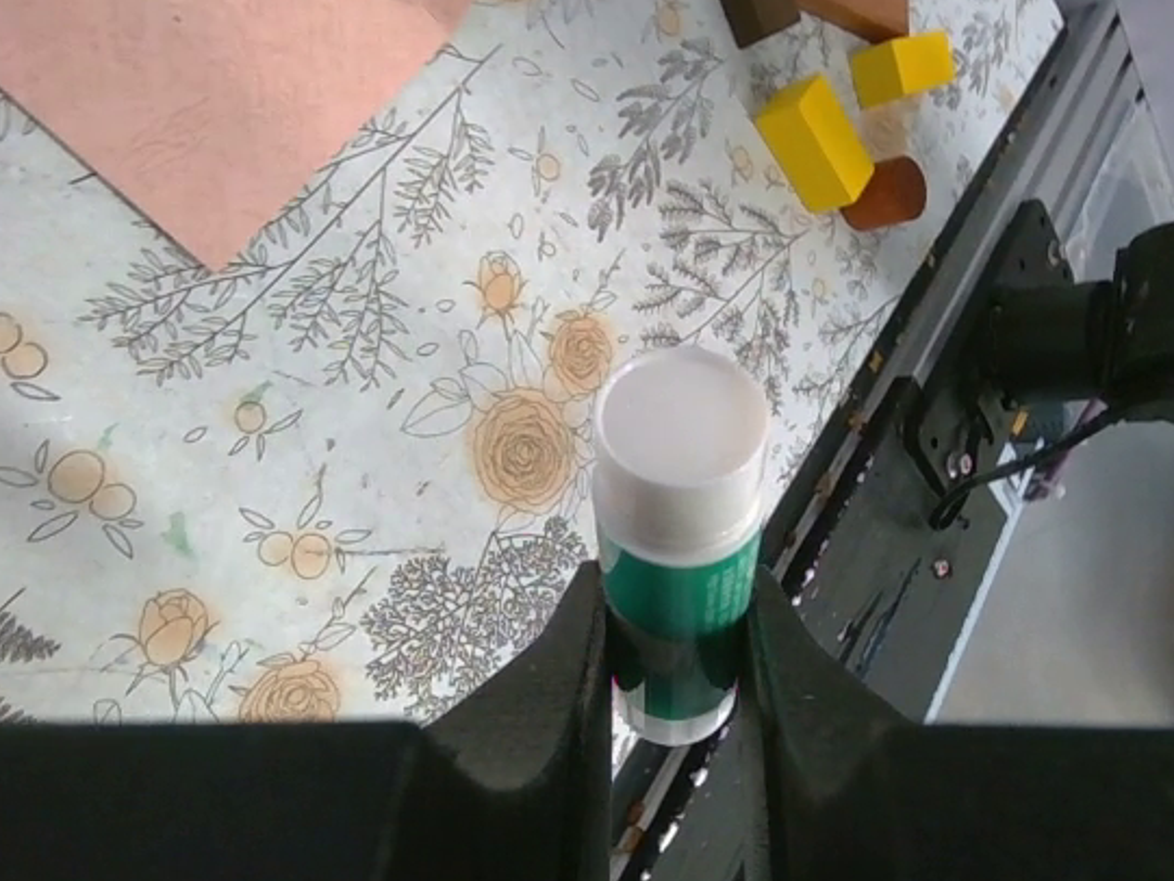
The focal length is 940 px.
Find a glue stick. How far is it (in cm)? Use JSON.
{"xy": [680, 406], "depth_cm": 9.3}
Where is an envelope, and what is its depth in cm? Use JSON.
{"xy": [200, 64], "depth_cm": 24.2}
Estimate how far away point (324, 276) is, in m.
0.267
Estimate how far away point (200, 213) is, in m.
0.241
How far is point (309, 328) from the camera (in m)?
0.264
